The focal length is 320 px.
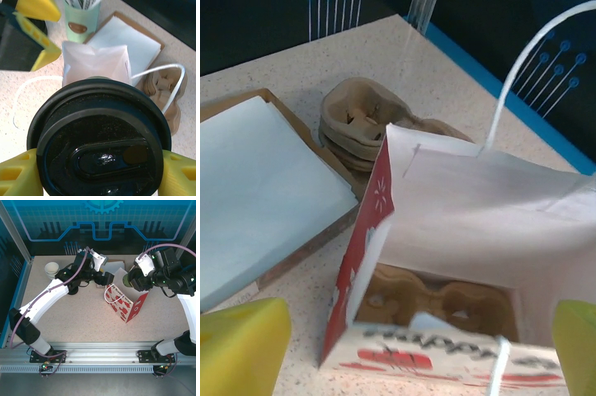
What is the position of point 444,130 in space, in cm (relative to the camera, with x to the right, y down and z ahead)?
(6.3, -9.0, 43.0)

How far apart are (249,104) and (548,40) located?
51.9 cm

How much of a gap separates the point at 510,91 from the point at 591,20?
0.196 metres

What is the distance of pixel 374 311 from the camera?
0.363m

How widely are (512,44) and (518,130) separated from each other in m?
0.175

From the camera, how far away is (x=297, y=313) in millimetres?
364

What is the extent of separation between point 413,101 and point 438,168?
15.97 inches

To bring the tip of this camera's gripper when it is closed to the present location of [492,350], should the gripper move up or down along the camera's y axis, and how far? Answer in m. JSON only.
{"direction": "down", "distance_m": 0.037}

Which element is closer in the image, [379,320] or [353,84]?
[379,320]

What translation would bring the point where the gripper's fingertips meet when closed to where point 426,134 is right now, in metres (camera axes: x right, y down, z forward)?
(0.010, -0.071, 0.091)

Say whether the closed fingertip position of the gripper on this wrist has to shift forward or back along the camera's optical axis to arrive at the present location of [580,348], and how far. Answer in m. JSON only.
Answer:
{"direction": "back", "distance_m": 0.017}

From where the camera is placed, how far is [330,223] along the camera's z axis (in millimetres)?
395

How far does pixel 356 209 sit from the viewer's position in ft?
1.334

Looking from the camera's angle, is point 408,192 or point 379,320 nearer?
point 408,192

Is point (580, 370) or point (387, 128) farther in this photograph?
point (387, 128)

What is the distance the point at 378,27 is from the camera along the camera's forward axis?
0.661 metres

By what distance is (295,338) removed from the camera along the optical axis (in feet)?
1.150

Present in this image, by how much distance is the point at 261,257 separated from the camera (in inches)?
14.07

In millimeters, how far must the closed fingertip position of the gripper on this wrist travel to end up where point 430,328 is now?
54

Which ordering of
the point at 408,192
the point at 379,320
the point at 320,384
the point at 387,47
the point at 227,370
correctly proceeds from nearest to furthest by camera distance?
the point at 227,370 → the point at 408,192 → the point at 320,384 → the point at 379,320 → the point at 387,47

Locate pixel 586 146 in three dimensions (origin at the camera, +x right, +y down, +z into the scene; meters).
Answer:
(0.378, -0.103, 0.620)

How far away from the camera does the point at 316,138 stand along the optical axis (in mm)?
437

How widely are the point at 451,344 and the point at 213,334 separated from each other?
10.9cm

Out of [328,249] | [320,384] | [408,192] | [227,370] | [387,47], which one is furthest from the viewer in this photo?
[387,47]

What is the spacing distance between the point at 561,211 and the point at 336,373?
0.279m

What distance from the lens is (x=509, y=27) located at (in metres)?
0.610

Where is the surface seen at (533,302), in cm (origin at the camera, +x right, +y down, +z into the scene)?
(14.9, 11.4, 34.2)
